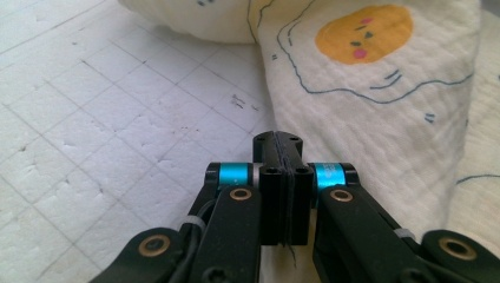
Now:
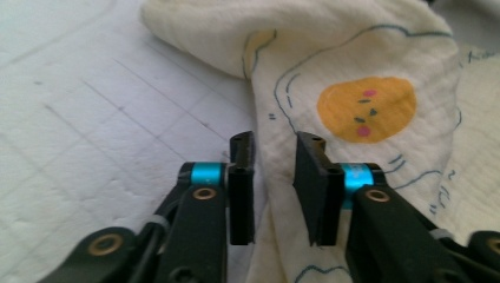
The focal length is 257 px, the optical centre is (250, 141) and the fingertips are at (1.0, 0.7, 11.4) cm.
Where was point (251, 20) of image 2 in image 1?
out of view
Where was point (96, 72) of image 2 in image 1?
[122, 34]
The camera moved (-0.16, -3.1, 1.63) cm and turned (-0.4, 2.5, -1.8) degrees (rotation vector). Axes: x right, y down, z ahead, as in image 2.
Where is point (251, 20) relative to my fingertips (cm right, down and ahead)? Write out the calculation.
Match in image 1: out of view, so can't triangulate
Depth by eye ≈ 11.1 cm
Right of the camera = (x - centre x) × depth / focal length = (251 - 250) × 11.1 / 257 = 0.0 cm
Down from the camera = (y - centre y) × depth / focal length = (20 - 141) × 11.1 / 257 = -5.2 cm
From the fingertips = (right, down, depth) - fingertips = (0.0, -5.2, 11.1) - (1.0, 0.7, 11.4) = (-1.0, -5.9, -0.3) cm
Between the fingers? no
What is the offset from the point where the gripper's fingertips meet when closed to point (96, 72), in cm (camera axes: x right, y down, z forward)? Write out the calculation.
Match in image 1: (122, 34)
Lens distortion: small
Corrected for the turn = (122, 34) rotated by (0.4, -2.5, 1.8) degrees = (111, 25)
Shift in y = 25 - 72 = -47 px
Pixels from centre = 25 - 141 = -116 px
Depth = (focal length × move down - pixels from centre × move ahead) / shift = (257 × (-3.1) - (-116) × 1.63) / (-47) = (-796.7 - (-189.08)) / (-47) = -607.62 / (-47) = 12.9 cm
Right of the camera = (x - centre x) × depth / focal length = (96 - 250) × 12.9 / 257 = -7.7 cm
Down from the camera = (y - centre y) × depth / focal length = (72 - 141) × 12.9 / 257 = -3.5 cm
From the fingertips = (right, down, depth) - fingertips = (-7.7, -3.5, 12.9) - (1.0, 0.7, 11.4) = (-8.7, -4.2, 1.5) cm
Between the fingers? no
